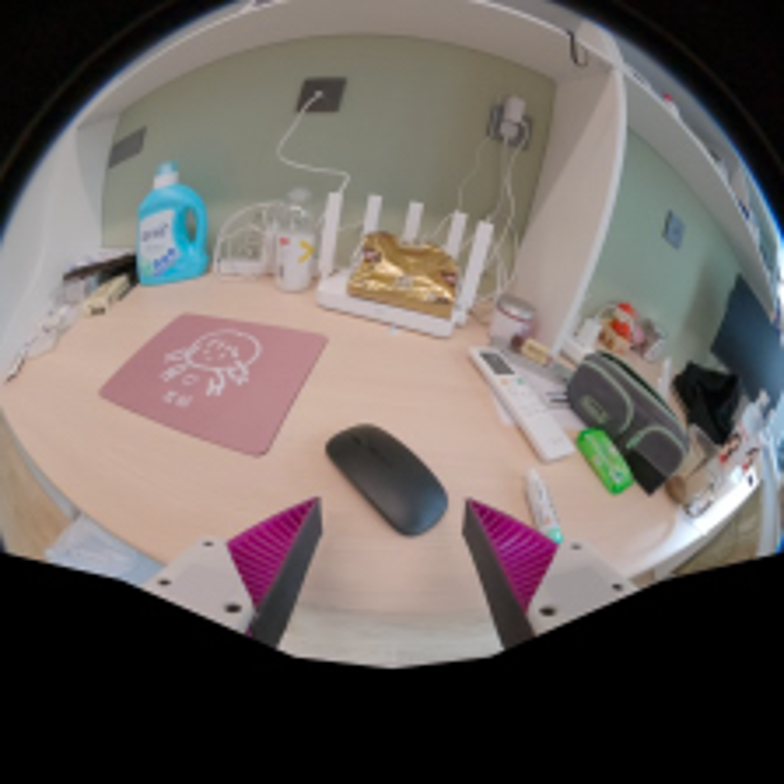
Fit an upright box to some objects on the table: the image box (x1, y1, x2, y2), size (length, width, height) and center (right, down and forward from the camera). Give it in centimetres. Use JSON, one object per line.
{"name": "black computer mouse", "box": [326, 424, 448, 536], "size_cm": [10.6, 4.8, 2.7], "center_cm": [-0.6, 6.8, 23.5]}

